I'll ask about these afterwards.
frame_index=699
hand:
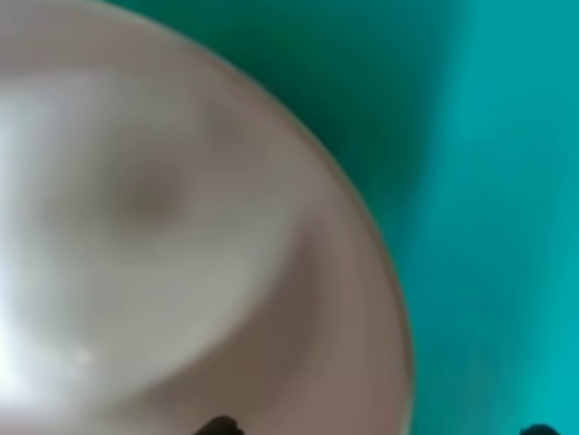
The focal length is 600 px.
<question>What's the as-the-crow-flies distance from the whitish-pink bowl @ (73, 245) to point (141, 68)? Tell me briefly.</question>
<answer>4.2 centimeters</answer>
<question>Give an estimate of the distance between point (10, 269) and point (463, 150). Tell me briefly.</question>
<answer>Looks like 10.2 centimeters.</answer>
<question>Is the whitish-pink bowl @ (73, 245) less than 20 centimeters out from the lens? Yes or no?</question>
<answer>yes</answer>
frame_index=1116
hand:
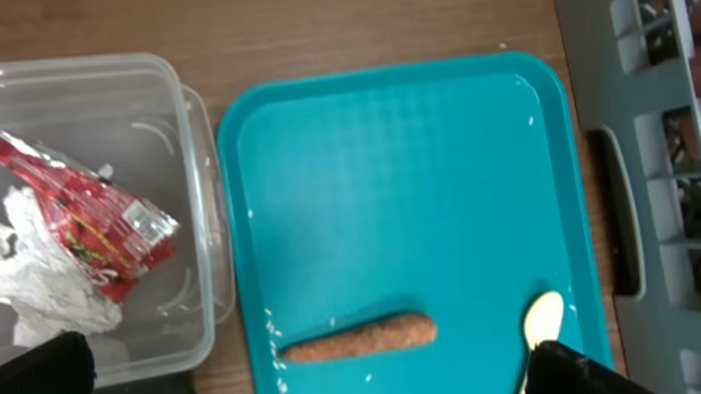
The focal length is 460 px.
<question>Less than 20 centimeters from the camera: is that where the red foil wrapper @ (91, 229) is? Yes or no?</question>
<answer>no</answer>
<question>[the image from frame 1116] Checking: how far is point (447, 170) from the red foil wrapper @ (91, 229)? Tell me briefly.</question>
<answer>Close to 28.6 centimeters.</answer>
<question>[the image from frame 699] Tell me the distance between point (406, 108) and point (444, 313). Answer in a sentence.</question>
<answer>That's roughly 5.0 centimeters.</answer>
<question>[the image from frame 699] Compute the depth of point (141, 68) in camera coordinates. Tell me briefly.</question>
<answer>About 12.4 centimeters from the camera.</answer>
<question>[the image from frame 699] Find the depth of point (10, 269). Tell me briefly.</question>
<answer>Roughly 13.9 centimeters.</answer>
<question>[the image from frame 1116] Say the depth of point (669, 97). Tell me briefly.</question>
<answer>About 35.4 centimeters from the camera.</answer>
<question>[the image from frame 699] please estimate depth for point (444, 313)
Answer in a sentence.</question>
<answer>Its depth is about 14.0 centimeters.</answer>
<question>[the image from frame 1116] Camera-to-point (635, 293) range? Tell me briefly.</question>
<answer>Roughly 41.3 centimeters from the viewpoint.</answer>
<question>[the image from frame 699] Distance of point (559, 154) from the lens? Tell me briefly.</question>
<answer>12.6 centimeters or so.</answer>
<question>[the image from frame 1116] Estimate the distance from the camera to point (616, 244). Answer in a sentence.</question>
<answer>I'd estimate 43.5 centimeters.</answer>
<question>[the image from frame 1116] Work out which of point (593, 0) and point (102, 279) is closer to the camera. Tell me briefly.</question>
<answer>Point (102, 279), by the look of it.</answer>
